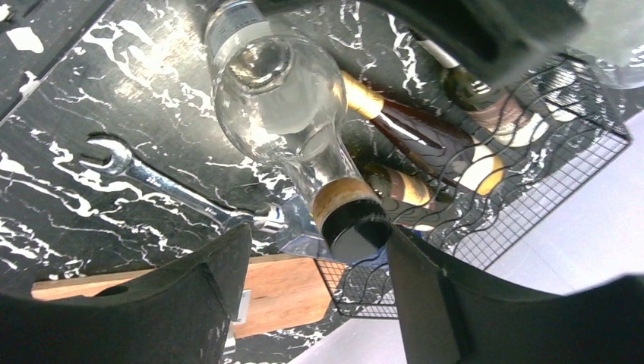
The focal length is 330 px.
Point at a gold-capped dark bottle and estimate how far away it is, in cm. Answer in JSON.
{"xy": [437, 145], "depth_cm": 40.4}
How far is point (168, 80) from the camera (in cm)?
30.9
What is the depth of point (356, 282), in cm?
67.6
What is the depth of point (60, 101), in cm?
28.9
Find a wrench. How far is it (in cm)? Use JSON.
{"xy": [124, 166], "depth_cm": 33.9}
